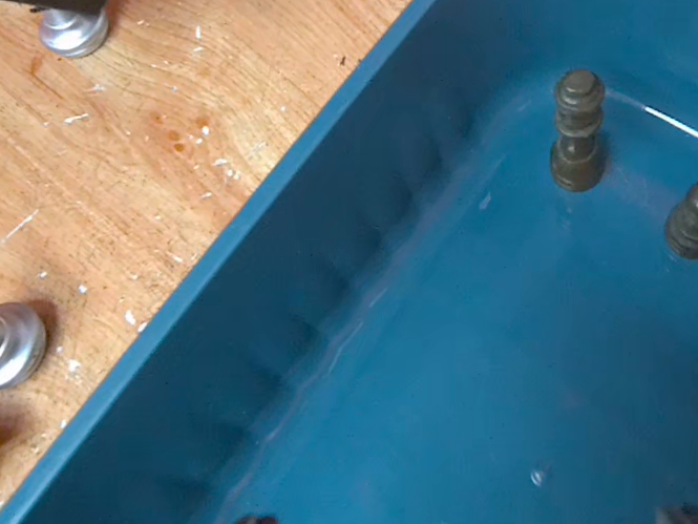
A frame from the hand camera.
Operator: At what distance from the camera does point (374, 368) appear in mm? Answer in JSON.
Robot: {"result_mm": 218}
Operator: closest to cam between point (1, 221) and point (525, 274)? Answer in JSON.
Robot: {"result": "point (525, 274)"}
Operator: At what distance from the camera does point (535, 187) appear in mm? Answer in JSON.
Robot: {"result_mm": 221}
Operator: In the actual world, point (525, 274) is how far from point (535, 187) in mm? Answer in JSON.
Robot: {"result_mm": 27}
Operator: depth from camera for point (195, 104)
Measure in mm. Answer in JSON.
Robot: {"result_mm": 270}
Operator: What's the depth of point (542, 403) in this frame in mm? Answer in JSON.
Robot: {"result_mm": 201}
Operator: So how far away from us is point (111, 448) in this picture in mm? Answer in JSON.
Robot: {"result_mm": 172}
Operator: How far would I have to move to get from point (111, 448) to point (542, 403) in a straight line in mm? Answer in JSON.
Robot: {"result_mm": 109}
